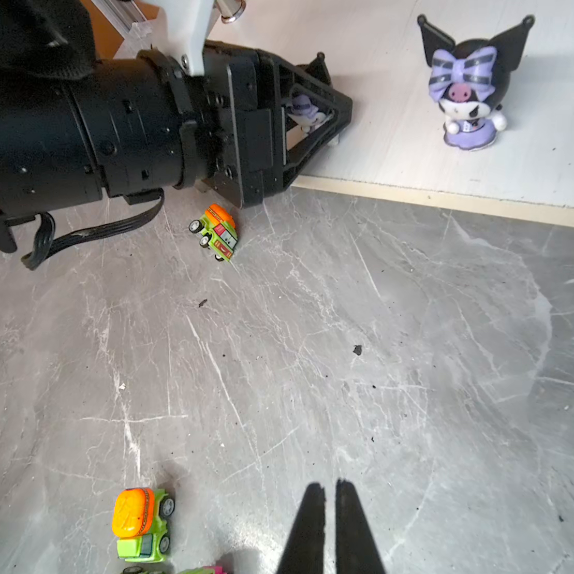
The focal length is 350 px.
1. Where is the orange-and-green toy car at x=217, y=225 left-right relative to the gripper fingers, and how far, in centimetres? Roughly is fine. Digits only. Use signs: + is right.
-10
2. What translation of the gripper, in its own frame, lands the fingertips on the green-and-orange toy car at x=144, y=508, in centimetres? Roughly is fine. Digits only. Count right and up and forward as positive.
-13, -15, 10
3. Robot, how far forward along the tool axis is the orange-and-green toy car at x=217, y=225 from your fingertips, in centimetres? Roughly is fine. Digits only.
27
